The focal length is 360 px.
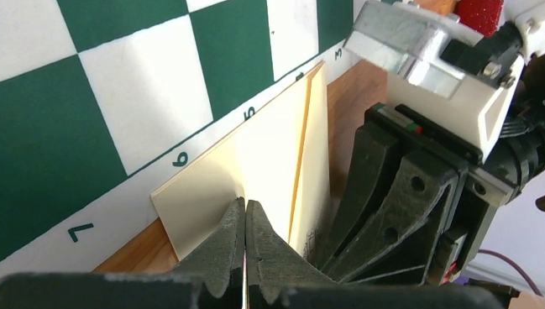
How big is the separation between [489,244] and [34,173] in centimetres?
93.8

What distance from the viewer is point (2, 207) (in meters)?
0.077

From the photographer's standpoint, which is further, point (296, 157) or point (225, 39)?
point (296, 157)

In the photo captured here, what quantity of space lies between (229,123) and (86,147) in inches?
2.17

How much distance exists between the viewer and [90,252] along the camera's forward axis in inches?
3.88

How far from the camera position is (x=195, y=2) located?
0.357 feet

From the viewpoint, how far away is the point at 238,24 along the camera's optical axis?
12.6 centimetres

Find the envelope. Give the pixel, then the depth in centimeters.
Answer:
(247, 160), 14.9 centimeters

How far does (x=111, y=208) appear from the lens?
0.332 ft

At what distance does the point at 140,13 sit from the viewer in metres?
0.095

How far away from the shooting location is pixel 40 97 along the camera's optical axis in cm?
7.9

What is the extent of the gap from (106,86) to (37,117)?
0.019 meters

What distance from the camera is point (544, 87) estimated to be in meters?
0.194

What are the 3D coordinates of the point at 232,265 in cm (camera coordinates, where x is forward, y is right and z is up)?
(8.2, -0.9, -2.5)

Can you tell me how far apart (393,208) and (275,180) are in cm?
6.2

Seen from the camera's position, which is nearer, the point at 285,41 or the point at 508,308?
the point at 285,41

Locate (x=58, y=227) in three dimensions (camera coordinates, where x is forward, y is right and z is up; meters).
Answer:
(0.089, -0.055, -0.019)

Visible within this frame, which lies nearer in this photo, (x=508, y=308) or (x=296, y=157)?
(x=296, y=157)
